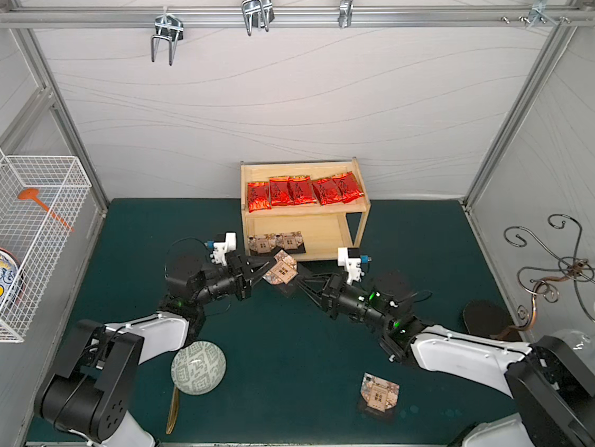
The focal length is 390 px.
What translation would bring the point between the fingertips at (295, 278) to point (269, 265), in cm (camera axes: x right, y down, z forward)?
-5.3, -2.5, 1.6
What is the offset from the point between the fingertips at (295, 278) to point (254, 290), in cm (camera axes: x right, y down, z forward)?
-8.5, 2.4, 0.1
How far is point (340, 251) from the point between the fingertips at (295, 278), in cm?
10.9
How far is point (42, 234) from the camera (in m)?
0.65
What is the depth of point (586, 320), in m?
0.61
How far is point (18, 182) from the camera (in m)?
0.81
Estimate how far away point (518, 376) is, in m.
0.47
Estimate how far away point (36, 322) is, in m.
0.64
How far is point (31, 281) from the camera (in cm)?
62.8
